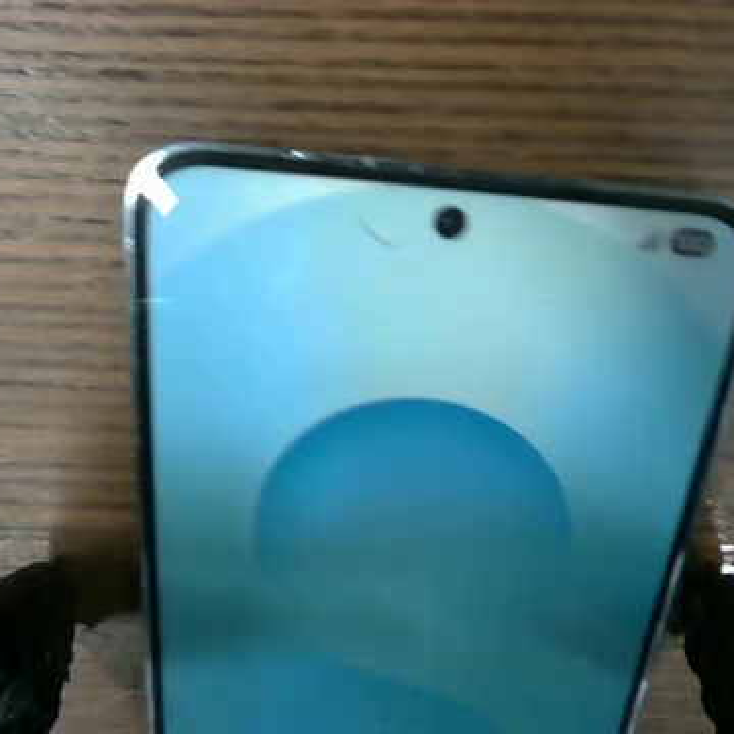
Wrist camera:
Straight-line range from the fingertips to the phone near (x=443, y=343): 4.2 cm.
